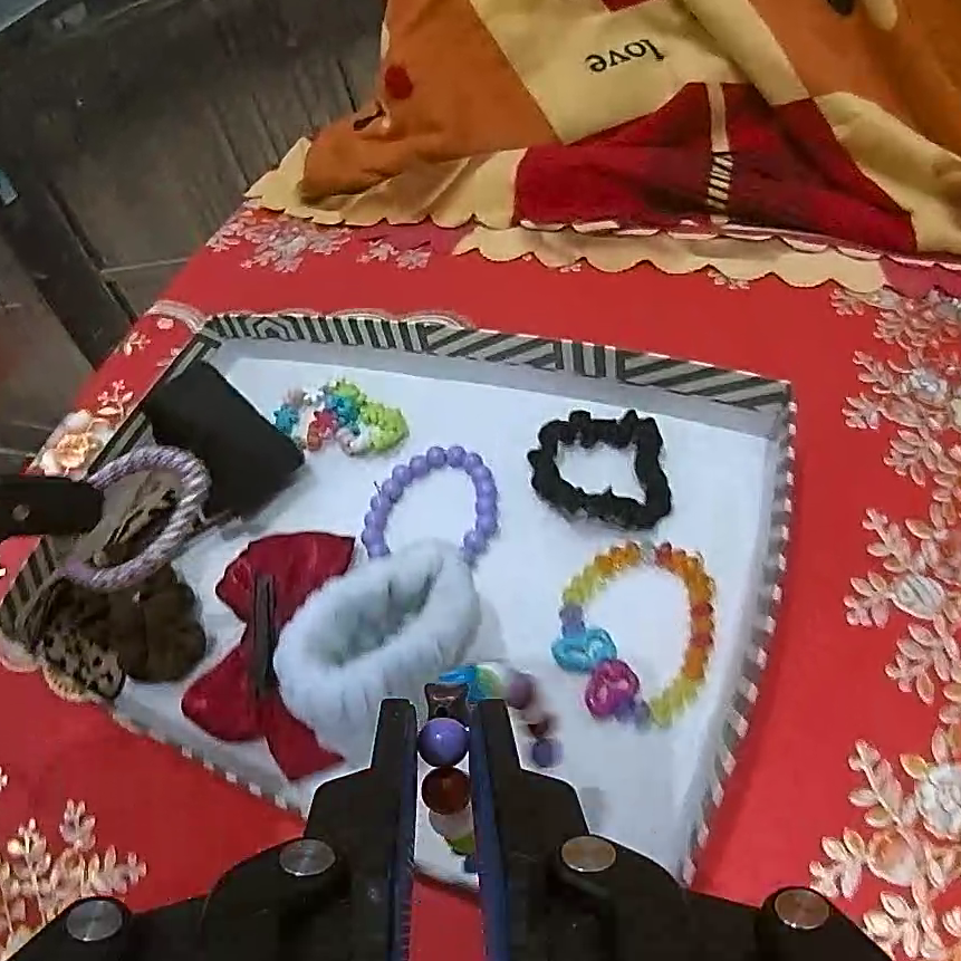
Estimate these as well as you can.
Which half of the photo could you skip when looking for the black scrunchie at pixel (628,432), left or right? left
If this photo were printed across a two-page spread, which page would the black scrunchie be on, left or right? right
